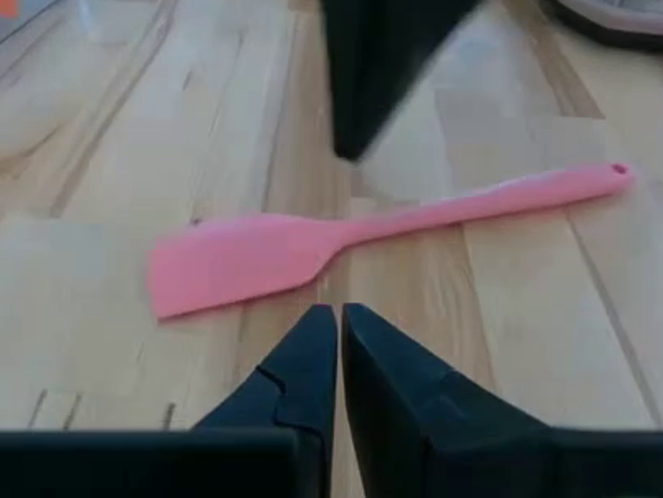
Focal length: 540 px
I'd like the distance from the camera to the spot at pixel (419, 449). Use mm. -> About 62 mm.
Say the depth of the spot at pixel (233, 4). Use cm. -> Depth: 35.6 cm.
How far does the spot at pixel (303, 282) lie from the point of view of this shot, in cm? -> Around 18.4 cm.
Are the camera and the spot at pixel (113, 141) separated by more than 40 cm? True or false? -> False
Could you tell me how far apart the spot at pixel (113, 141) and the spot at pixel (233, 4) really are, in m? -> About 0.173 m apart.
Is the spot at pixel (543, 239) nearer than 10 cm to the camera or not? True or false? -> False
